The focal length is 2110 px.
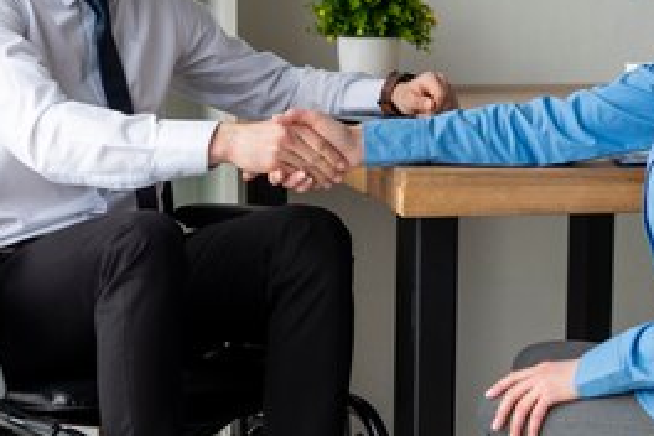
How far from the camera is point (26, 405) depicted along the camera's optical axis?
2.56 metres

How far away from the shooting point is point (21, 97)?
2.59m

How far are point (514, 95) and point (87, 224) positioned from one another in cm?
97

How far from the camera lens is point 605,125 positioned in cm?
250

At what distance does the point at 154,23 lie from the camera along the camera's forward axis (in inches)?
118

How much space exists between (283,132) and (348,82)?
0.56 metres

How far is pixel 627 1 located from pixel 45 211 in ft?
4.85

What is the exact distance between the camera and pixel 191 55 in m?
3.08

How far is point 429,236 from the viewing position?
2498 millimetres

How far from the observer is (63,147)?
2.55 meters

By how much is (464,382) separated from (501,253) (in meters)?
0.25

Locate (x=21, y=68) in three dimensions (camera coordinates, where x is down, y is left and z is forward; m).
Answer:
(-0.18, 0.38, 2.61)

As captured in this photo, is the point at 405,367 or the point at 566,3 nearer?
the point at 405,367

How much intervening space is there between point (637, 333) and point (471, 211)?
10.5 inches

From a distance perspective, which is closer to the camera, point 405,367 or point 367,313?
point 405,367

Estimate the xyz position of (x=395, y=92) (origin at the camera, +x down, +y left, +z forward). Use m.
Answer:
(-0.17, -0.09, 2.92)

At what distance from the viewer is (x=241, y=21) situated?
3.73 metres

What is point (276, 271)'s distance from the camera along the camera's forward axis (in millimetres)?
2556

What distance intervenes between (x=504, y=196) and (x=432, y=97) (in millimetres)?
480

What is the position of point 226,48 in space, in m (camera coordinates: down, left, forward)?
(-0.25, 0.15, 3.12)
